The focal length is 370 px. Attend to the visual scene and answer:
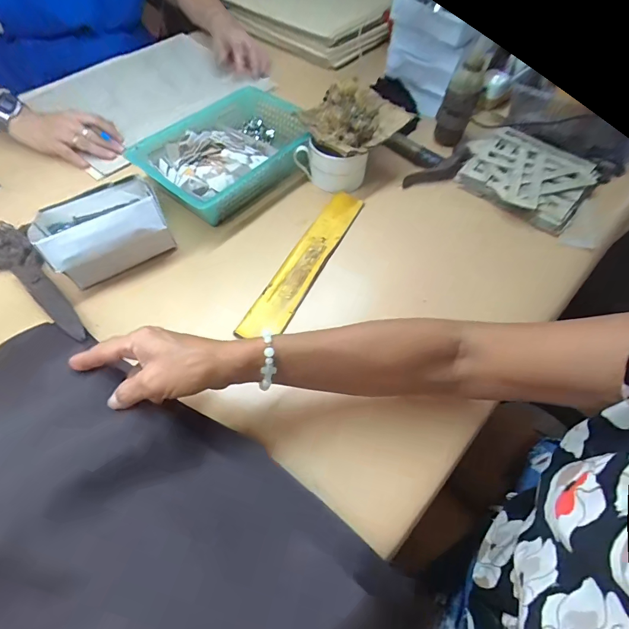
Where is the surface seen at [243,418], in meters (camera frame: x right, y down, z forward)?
(-0.069, 0.100, 0.360)

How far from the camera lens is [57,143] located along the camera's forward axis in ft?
1.814

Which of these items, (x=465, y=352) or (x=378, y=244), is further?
(x=378, y=244)

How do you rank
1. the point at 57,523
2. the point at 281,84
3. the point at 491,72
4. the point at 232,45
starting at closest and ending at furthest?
1. the point at 57,523
2. the point at 491,72
3. the point at 232,45
4. the point at 281,84

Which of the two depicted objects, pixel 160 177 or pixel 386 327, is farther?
pixel 160 177

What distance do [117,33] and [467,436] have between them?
923mm

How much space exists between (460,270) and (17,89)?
2.866 ft

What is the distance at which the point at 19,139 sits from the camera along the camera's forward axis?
1.835ft

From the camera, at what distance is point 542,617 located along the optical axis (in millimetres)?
229

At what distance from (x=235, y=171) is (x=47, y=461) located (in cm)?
38.3

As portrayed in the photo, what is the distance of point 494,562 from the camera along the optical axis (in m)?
0.362

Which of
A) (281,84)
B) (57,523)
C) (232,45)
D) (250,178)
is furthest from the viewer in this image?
(281,84)

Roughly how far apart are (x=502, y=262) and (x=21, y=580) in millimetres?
675

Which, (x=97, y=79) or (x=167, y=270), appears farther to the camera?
(x=97, y=79)

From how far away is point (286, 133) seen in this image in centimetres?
59.1

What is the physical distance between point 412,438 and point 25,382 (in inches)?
13.93

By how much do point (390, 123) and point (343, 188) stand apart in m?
0.107

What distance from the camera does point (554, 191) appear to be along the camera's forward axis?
1.713 feet

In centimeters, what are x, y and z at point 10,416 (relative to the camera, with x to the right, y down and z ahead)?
(-24.3, 8.2, 29.8)

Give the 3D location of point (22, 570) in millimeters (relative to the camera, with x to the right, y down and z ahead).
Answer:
(-189, 166, 241)

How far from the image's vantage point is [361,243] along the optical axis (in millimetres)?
604

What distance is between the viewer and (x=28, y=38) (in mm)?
650

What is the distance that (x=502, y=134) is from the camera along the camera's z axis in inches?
23.10
